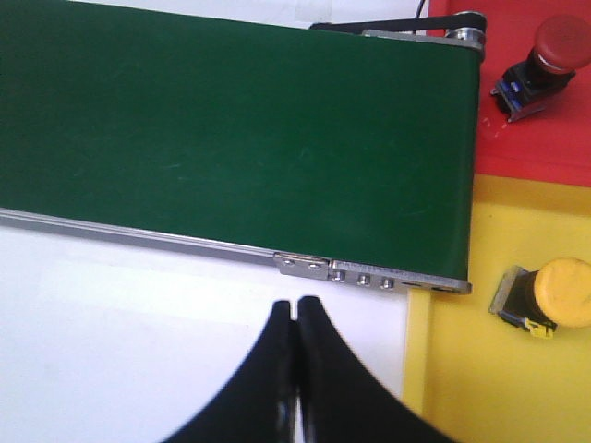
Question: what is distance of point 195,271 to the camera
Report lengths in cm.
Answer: about 33 cm

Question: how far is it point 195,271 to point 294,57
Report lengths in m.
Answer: about 0.16 m

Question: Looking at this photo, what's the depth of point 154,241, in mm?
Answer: about 275 mm

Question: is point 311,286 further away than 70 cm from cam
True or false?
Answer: false

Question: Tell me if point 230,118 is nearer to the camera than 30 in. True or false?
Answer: true

